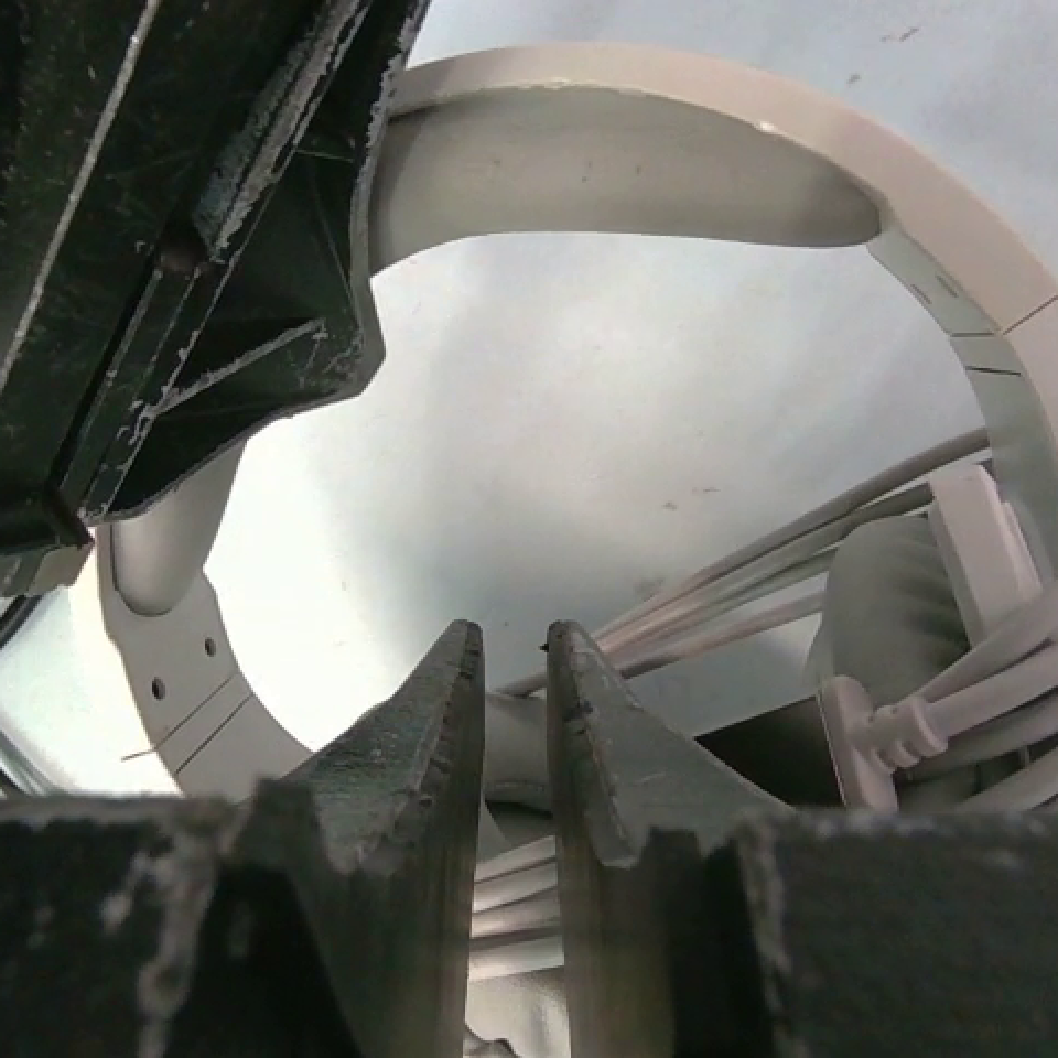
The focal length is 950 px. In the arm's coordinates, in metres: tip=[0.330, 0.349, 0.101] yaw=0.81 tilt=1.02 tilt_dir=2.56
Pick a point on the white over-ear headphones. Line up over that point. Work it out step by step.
White over-ear headphones: at (1012, 666)
Spot straight below the gripper: (620, 641)
Offset right in the image ≈ 0.069 m
Offset up in the image ≈ -0.003 m
Image right, in the arm's axes = (cos(yaw), sin(yaw)) = (cos(0.81), sin(0.81)) = (0.689, 0.724)
Image up, in the arm's axes = (-sin(yaw), cos(yaw)) = (-0.724, 0.689)
Move = offset right × image right + offset up × image up = 0.069 × (0.689, 0.724) + (-0.003) × (-0.724, 0.689) = (0.050, 0.048) m
Goal = tip + move = (0.330, 0.349) + (0.050, 0.048) = (0.380, 0.397) m
Distance to move = √(0.050² + 0.048²) = 0.069 m
Lined up before moving (within 0.02 m)? 0.069 ≥ 0.02, so no
